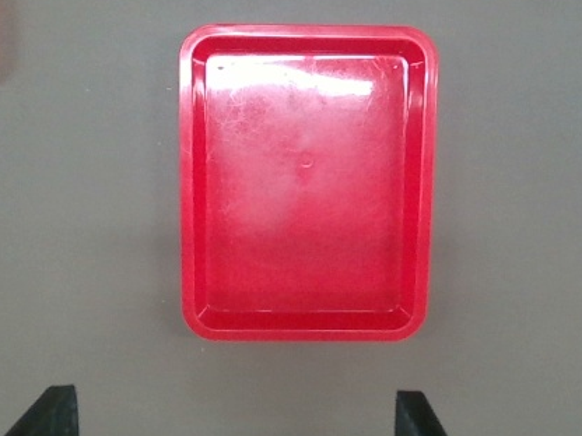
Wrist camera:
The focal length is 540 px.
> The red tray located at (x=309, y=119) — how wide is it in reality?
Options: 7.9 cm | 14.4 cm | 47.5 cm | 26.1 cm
26.1 cm
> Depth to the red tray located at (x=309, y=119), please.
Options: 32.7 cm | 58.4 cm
58.4 cm
